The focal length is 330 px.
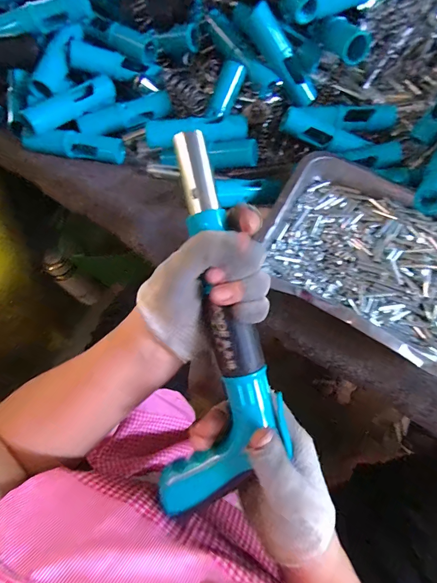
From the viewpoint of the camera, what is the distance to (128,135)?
446 mm

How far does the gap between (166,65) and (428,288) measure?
15.89 inches

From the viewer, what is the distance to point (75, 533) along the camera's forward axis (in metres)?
0.21

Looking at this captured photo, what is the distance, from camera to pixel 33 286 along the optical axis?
78.1 centimetres

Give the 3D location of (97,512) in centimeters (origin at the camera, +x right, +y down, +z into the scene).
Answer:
(-8.4, 15.4, 23.2)

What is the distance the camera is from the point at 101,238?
0.84 m

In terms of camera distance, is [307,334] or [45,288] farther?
[45,288]

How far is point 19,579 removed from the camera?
0.18 meters

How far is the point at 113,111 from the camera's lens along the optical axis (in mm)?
427

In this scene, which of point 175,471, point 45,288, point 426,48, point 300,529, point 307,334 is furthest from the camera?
point 45,288

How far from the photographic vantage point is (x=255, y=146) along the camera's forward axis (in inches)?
15.25

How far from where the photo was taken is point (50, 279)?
31.59 inches

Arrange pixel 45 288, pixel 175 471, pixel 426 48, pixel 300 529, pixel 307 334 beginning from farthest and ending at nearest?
pixel 45 288 → pixel 426 48 → pixel 307 334 → pixel 175 471 → pixel 300 529

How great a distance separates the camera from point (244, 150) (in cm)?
38.6

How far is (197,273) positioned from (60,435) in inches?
7.50

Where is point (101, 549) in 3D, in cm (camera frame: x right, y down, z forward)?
(-7.2, 16.0, 20.8)

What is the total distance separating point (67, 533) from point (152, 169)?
1.174ft

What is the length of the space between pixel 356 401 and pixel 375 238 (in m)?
0.17

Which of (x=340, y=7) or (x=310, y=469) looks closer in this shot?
(x=310, y=469)

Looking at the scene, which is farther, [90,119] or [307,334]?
[90,119]

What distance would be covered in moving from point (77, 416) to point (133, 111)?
0.38m

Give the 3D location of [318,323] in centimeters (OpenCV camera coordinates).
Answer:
(10.8, 3.4, 35.6)

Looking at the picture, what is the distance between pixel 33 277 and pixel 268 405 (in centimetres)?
71.0
